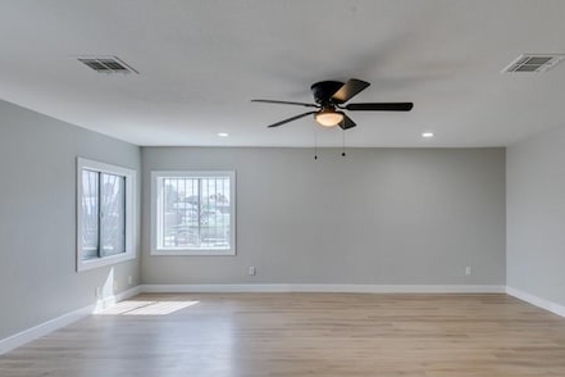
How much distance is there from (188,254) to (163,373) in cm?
341

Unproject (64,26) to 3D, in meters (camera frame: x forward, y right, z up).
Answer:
(2.38, -1.26, 0.94)

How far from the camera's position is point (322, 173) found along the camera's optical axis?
642 cm

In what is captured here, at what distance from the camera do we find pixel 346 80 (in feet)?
9.89

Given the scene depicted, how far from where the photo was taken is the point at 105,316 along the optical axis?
511 centimetres

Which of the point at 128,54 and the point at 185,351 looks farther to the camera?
the point at 185,351

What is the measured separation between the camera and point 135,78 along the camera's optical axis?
326 cm

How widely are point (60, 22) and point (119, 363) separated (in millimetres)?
2788

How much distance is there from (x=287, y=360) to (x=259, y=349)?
0.42 metres

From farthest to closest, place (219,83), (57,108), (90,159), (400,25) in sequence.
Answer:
1. (90,159)
2. (57,108)
3. (219,83)
4. (400,25)

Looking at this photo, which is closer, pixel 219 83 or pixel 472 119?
pixel 219 83

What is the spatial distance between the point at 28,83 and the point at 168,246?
3.72m

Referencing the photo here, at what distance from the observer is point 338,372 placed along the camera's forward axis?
3042 mm

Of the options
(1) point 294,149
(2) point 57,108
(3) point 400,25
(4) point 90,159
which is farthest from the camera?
(1) point 294,149

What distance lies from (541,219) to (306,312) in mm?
3656

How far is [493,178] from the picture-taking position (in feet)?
19.9

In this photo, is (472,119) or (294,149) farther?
(294,149)

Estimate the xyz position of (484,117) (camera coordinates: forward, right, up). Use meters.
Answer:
(4.16, 2.39, 0.83)

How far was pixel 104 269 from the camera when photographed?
221 inches

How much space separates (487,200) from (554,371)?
3.66m

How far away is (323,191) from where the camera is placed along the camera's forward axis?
21.0ft

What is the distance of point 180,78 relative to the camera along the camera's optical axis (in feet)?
10.6

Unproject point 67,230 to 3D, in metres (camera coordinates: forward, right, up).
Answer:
(4.85, -2.61, -0.53)
